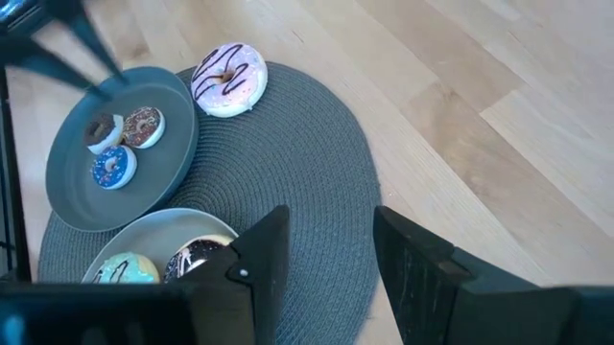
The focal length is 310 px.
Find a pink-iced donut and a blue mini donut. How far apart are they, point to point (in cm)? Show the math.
Pink-iced donut: at (228, 78), depth ≈ 31.2 cm
Blue mini donut: at (113, 168), depth ≈ 33.2 cm
Gap in the image plane ≈ 15.7 cm
Depth gap = 33.2 − 31.2 = 2.0 cm
Straight-line distance = √(gap in the image plane² + depth gap²) = √(15.7² + 2.0²) = 15.8 cm
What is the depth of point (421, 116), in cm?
27.5
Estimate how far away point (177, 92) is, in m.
0.359
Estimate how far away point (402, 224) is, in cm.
8.9
